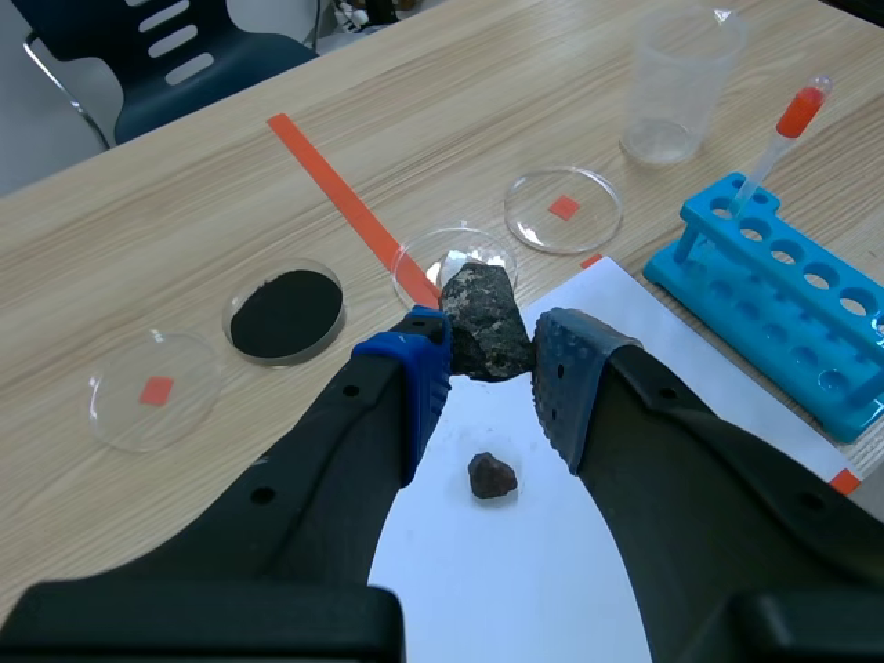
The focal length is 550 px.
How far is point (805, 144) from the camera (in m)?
0.448
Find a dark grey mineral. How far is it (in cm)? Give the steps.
Pixel: (492, 344)
Edge pixels: (474, 264), (496, 381)
Apparent span = √((496 − 474)² + (381 − 264)²) = 119 px
Physical span ≈ 3.1 cm
Depth = focal length × physical span ÷ apparent span = 550 × 3.1 ÷ 119 = 14.3 cm
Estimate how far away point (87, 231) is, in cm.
45.9
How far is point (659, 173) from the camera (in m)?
0.444
